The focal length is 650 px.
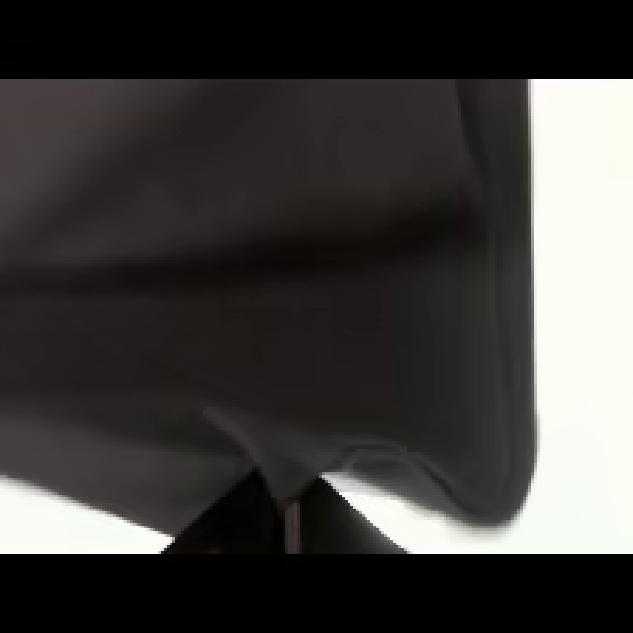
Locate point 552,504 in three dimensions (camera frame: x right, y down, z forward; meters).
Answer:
(0.095, 0.052, 0.221)

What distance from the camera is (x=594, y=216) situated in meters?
0.183

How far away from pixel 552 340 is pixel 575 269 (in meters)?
0.024

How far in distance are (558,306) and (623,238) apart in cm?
2.7

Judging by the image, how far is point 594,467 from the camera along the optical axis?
20.8 cm

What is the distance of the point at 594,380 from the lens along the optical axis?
198mm

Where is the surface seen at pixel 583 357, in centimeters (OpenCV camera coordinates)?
(9.4, 0.2, 19.8)

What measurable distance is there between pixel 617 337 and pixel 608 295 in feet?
0.043

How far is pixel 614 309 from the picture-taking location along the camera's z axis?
188 millimetres

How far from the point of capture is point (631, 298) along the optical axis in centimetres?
18.5

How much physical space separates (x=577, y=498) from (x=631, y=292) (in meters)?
0.072

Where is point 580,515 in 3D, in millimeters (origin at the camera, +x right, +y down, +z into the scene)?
(102, 55, 216)

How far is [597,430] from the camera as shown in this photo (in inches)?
7.99

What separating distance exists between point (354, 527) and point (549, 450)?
0.337ft

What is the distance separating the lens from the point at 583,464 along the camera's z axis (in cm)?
21.0

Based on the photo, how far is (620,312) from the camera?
187 mm

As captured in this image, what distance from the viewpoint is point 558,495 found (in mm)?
219
